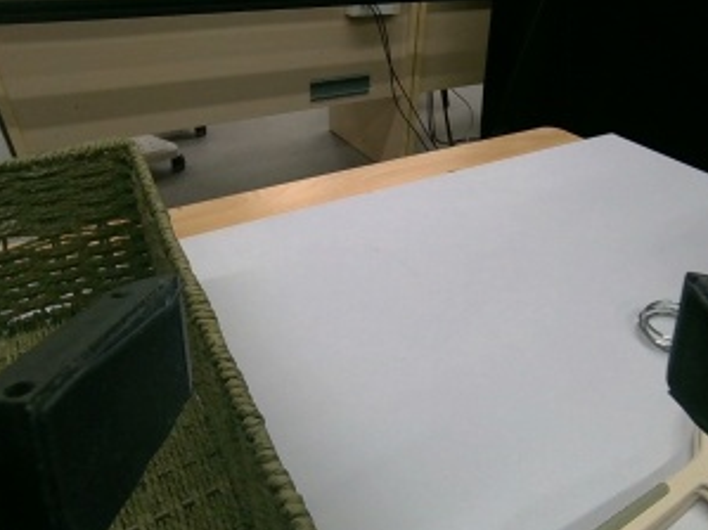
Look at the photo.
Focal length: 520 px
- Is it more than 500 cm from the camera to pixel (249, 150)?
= no
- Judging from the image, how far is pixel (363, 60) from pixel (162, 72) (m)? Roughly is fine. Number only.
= 0.61
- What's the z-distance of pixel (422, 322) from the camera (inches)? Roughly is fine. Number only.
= 15
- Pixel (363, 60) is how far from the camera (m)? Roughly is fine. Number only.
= 1.61
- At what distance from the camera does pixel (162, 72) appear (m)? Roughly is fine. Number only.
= 1.35
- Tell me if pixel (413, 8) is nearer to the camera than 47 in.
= no
